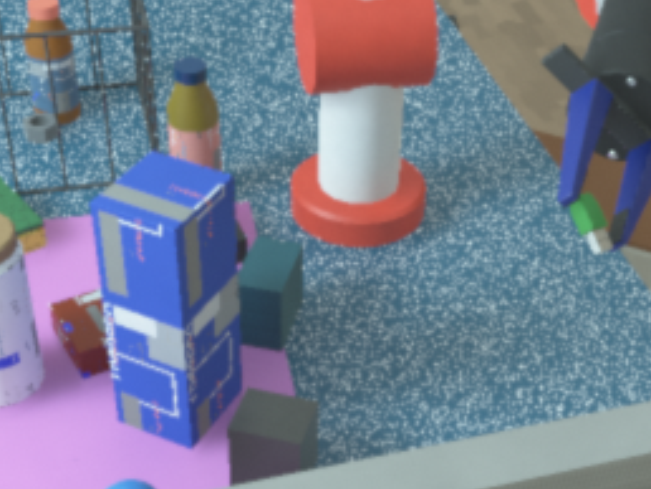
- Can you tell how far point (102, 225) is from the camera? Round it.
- Maybe 35 inches.
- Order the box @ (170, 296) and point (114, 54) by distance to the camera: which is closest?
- The box @ (170, 296) is in front.
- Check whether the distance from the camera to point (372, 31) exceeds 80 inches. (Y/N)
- N
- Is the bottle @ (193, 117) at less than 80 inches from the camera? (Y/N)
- Y
